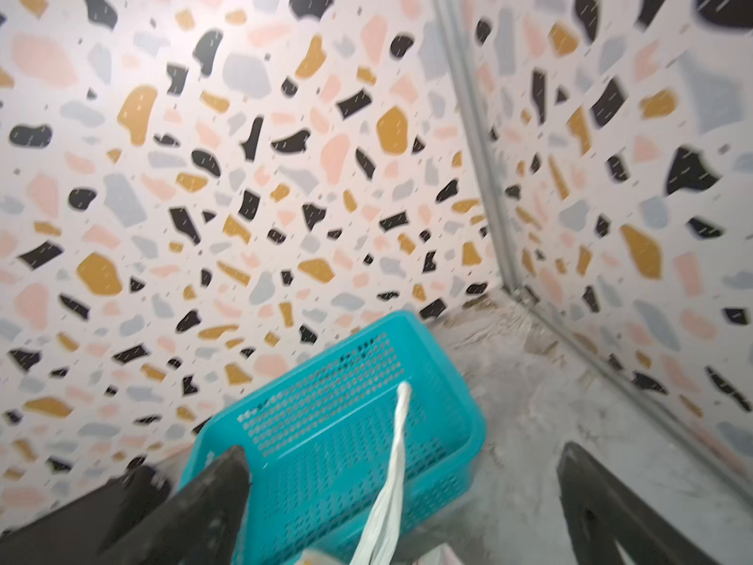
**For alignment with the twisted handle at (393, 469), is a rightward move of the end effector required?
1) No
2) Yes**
1)

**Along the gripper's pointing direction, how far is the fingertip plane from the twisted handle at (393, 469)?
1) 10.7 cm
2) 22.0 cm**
1)

